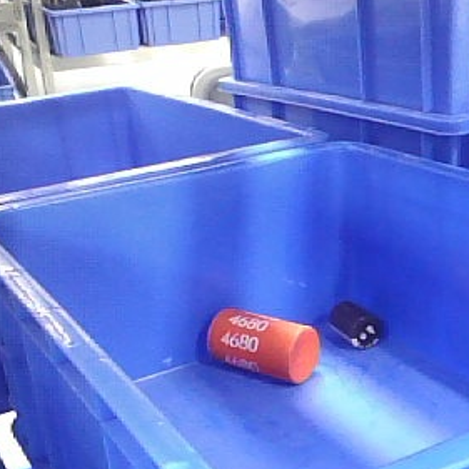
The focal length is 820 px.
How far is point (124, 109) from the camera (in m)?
1.009
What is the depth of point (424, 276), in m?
0.629
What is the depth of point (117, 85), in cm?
100.1
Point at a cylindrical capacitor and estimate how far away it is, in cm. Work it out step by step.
Position in the image: (259, 344)
Endpoints: (209, 329), (318, 359)
Size in pixels = √((318 − 209)² + (359 − 329)²) = 113 px
Physical size ≈ 9.2 cm
Depth = focal length × physical size ÷ size in pixels = 820 × 9.2 ÷ 113 = 66.8 cm
